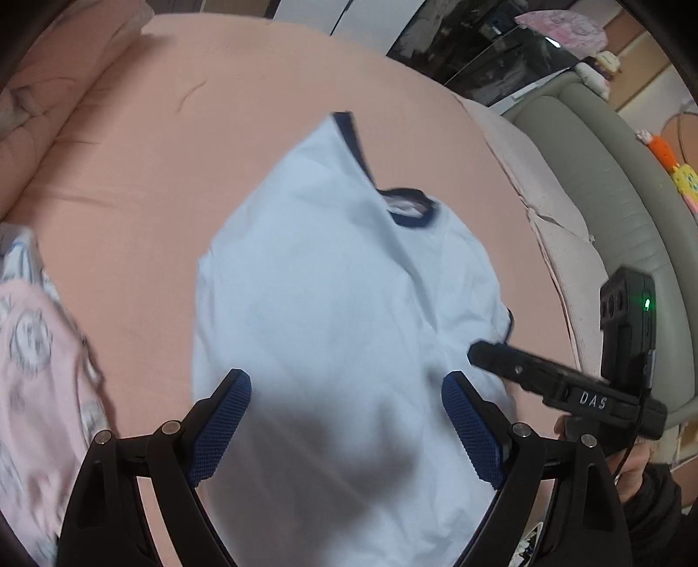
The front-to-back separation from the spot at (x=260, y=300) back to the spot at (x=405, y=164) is 166 millimeters.
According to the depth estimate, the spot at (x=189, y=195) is 192 millimeters from the camera.
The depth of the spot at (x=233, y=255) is 176 millimeters.
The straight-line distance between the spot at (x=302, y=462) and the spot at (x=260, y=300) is 106 millimeters.
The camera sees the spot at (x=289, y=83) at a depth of 316 millimeters.
